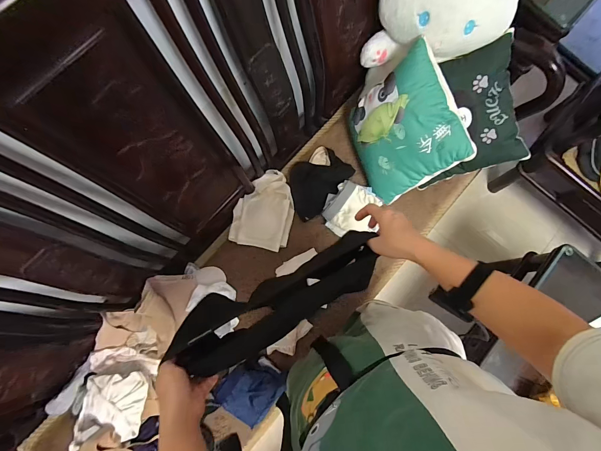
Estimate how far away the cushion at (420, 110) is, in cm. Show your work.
Opposite edges: (413, 42), (471, 159)
Physical size ≈ 38.6 cm
Size in pixels = √((471 - 413)² + (159 - 42)²) = 131 px
Focal length ≈ 300 px
Distance from the camera = focal length · physical size / size in pixels = 300 · 38.6 / 131 = 88.4 cm
